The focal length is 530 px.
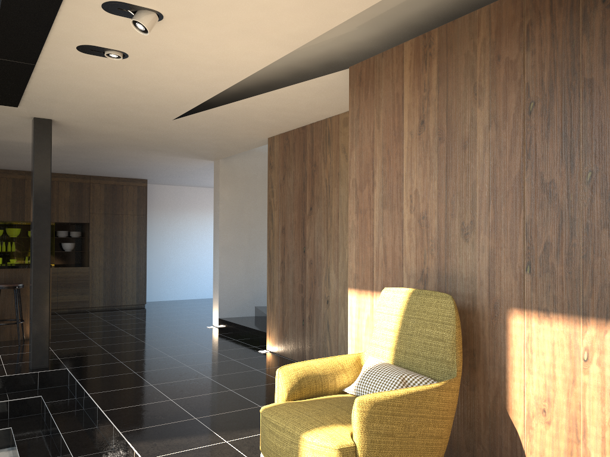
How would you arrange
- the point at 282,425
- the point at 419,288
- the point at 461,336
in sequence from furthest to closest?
the point at 419,288 > the point at 461,336 > the point at 282,425

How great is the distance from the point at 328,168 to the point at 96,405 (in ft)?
10.3

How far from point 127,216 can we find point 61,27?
8024 millimetres

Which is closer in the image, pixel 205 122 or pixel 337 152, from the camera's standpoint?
pixel 337 152

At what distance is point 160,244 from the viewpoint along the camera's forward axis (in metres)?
12.2

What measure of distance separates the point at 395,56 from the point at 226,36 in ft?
3.69

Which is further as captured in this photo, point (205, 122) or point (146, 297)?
point (146, 297)

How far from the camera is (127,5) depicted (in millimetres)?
2959

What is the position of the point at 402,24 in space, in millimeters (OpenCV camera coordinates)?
(737, -1590, 3975)

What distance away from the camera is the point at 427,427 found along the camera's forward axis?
8.32 ft

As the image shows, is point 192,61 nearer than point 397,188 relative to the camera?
No

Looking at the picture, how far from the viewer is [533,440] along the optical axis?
8.76 feet

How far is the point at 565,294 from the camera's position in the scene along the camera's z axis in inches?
100.0

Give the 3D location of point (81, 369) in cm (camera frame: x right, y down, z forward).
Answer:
(-238, 143, 562)

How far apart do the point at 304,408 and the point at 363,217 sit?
157 centimetres

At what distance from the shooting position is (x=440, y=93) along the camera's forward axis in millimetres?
3216

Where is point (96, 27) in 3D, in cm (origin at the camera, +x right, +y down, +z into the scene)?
(-129, -129, 327)

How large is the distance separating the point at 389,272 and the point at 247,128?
3236 millimetres

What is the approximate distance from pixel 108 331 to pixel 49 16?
5821mm

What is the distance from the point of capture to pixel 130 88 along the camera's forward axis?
180 inches

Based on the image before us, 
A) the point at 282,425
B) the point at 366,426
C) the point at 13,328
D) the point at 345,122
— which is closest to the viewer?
the point at 366,426

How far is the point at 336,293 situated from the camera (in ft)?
17.9

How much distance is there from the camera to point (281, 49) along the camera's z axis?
363 centimetres
